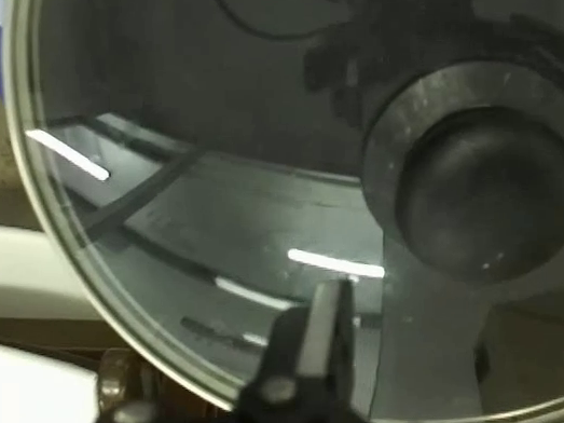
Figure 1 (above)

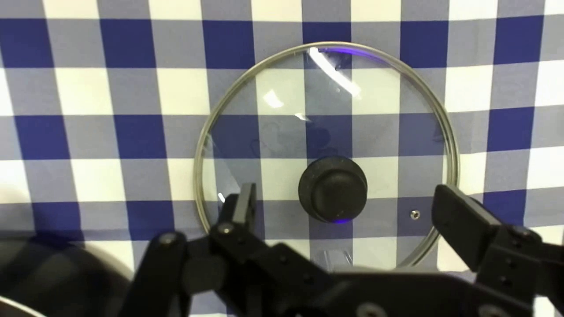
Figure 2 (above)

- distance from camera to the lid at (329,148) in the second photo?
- 0.306 m
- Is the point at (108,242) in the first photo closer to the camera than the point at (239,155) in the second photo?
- Yes
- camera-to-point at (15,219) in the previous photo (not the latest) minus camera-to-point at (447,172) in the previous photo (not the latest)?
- 1.056 m
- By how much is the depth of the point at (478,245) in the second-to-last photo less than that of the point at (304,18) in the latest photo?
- 0.093 m
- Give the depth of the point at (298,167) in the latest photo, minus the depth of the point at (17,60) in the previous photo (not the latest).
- 0.082 m
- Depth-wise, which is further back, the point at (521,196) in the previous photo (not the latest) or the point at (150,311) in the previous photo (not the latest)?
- The point at (150,311) in the previous photo (not the latest)
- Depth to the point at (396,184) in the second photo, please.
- 0.316 m
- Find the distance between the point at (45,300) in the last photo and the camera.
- 0.253 m
